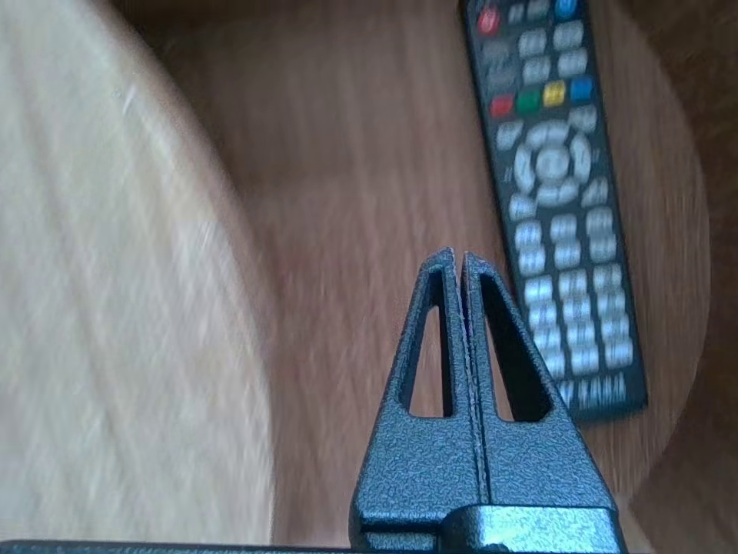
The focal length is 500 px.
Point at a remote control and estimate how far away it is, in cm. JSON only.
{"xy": [530, 45], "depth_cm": 20.1}
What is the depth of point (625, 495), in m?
0.249
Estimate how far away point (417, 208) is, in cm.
23.0
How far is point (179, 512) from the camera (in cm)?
14.2
